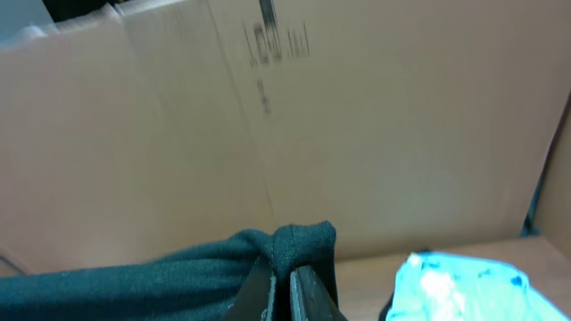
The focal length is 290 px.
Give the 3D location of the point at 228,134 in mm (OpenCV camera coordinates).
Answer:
(-113, -52, 604)

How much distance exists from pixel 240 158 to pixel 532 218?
2.656 ft

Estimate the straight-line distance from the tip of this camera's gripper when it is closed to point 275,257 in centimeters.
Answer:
1.3

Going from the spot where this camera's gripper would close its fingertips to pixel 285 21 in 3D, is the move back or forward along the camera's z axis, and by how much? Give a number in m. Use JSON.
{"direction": "forward", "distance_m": 0.394}

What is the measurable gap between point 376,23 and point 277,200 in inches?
17.21

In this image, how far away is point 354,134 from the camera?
24.06 inches

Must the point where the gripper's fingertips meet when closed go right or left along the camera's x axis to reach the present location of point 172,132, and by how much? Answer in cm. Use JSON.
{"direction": "left", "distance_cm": 22.9}

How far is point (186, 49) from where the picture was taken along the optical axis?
50.9 centimetres

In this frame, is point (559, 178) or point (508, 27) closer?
point (508, 27)

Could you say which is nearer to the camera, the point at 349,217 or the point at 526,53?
the point at 526,53

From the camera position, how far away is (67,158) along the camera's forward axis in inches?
25.12

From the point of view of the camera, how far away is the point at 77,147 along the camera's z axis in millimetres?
620

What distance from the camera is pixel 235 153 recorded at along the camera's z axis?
0.633 m

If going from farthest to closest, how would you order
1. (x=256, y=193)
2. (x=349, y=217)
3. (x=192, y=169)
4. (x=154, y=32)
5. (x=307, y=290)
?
(x=349, y=217) → (x=256, y=193) → (x=192, y=169) → (x=154, y=32) → (x=307, y=290)

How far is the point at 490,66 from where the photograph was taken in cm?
53.3

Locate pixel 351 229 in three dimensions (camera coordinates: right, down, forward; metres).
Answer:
(0.186, 0.190, 0.779)

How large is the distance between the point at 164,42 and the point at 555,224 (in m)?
0.990

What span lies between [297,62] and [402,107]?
0.757 feet

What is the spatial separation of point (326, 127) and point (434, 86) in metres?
0.220

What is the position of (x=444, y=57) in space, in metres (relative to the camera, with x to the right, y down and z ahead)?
(0.295, -0.186, 0.523)

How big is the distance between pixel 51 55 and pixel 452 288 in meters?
0.955

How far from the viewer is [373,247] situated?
818 millimetres

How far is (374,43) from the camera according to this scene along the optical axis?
1.670 feet

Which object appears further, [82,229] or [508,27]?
[82,229]

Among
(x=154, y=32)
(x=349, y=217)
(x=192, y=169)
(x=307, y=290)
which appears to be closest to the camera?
(x=307, y=290)

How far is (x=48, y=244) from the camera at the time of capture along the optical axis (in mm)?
821

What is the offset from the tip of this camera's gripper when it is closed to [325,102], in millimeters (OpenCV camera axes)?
(83, -147, 475)
